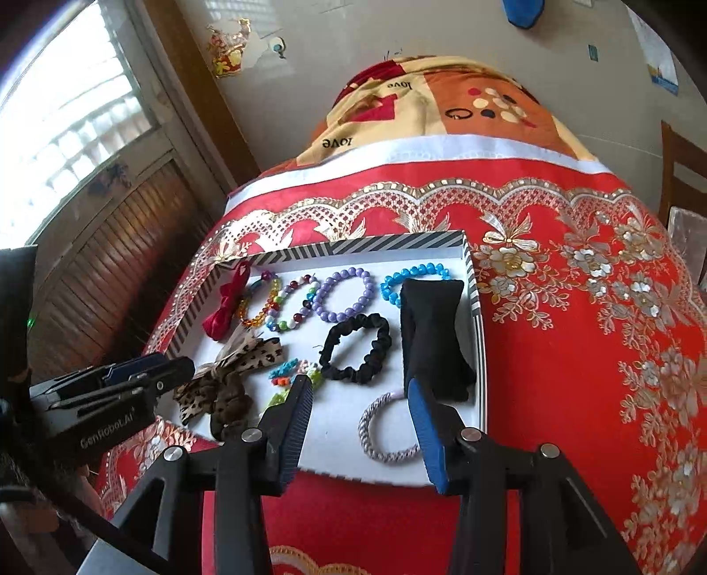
Q: how wide would u say the black scrunchie seen at (371, 366) is
Measure in cm. No need to be exact. Write numbers in words.
A: Five centimetres.
Q: Find the depth of the tray. Measure in cm. No need to be exact. Write numbers in words.
A: Nineteen centimetres.
